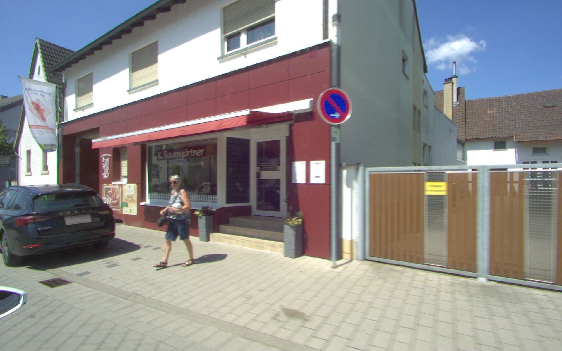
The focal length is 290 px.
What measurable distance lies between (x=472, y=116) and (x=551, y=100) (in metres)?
5.25

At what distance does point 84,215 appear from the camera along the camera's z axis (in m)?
5.68

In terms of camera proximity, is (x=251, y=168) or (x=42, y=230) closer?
(x=42, y=230)

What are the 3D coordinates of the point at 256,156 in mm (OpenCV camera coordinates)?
(-682, -645, 7874)

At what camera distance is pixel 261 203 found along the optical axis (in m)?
9.43

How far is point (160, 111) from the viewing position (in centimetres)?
871

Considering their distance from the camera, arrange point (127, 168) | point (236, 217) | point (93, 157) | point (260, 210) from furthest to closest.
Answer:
point (93, 157), point (127, 168), point (260, 210), point (236, 217)

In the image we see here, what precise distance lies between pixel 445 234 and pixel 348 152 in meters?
2.33

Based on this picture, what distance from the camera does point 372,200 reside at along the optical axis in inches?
208

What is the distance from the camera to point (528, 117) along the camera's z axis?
21985 millimetres

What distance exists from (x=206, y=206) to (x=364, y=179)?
4040 mm

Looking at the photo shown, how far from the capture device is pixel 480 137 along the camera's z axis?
22.2m

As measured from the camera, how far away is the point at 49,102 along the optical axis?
12975mm

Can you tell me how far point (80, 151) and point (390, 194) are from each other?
576 inches

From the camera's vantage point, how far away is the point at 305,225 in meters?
5.74

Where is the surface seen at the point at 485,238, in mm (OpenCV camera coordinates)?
(3042, 821, 4283)

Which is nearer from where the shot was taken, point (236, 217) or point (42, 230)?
point (42, 230)

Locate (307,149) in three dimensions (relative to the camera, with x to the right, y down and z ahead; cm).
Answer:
(51, -59, 565)

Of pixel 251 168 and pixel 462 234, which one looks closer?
pixel 462 234

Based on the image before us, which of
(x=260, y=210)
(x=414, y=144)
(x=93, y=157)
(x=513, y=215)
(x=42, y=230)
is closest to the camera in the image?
(x=513, y=215)

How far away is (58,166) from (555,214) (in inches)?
692

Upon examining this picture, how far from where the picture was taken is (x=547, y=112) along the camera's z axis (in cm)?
2160

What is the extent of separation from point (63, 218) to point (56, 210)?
186mm
